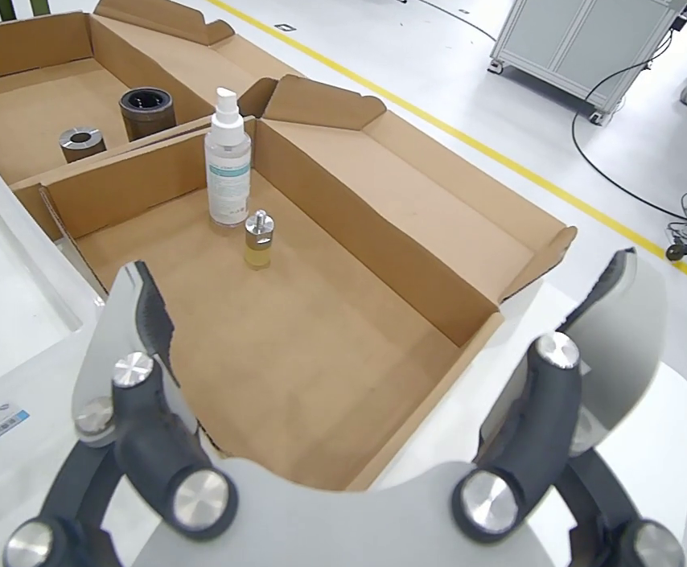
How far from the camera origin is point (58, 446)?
26.8cm

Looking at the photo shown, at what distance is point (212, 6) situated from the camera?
236.9cm

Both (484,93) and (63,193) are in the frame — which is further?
(484,93)

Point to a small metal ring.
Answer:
[80,144]

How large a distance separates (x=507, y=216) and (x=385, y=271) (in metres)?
0.217

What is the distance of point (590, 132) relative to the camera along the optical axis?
2.221 m

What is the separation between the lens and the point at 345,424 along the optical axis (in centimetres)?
30.1

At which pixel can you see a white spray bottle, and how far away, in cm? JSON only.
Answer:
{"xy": [228, 158], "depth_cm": 32.7}

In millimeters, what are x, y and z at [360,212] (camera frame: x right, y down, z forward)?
(14, -69, 368)

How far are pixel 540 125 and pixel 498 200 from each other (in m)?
2.085

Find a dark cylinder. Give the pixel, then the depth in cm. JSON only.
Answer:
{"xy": [142, 113], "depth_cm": 37.2}

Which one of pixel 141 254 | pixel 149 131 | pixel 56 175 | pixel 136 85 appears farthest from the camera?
pixel 136 85

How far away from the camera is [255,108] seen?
1.358ft

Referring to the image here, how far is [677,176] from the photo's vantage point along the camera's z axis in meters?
2.079

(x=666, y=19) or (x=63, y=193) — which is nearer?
(x=63, y=193)

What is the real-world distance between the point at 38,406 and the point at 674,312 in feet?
5.904

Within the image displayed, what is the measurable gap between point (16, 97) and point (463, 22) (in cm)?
381.6

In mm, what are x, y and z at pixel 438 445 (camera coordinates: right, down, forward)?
(72, 124, 306)

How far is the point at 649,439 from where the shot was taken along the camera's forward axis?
1.101ft

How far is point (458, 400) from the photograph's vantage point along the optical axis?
331 mm
